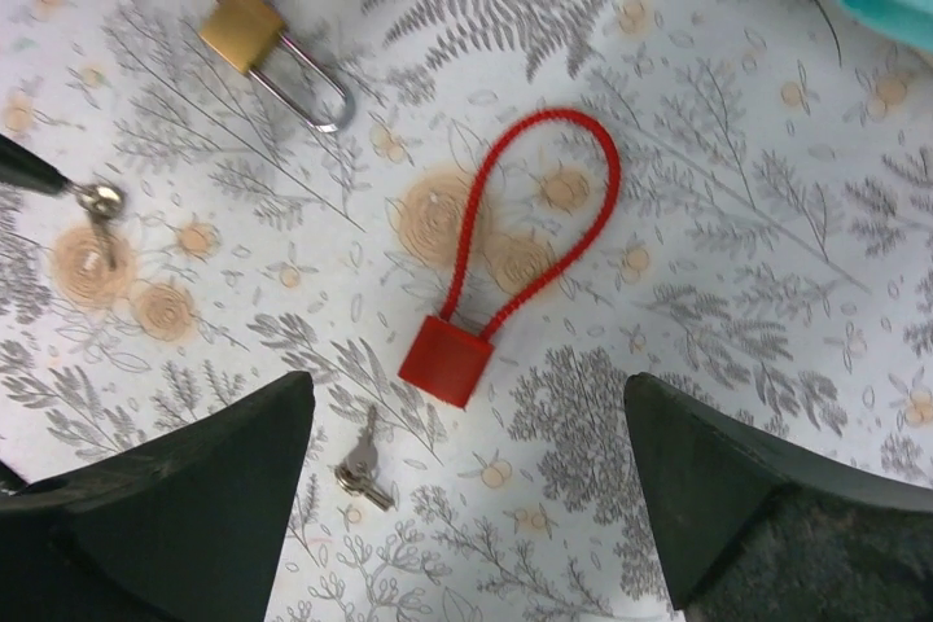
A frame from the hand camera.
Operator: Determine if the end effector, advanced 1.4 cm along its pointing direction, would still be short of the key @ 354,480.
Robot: yes
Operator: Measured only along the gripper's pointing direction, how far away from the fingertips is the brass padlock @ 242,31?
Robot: 168 mm
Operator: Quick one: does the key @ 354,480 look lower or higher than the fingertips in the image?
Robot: lower
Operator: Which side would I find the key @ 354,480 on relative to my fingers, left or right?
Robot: left
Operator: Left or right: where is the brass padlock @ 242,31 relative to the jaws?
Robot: left
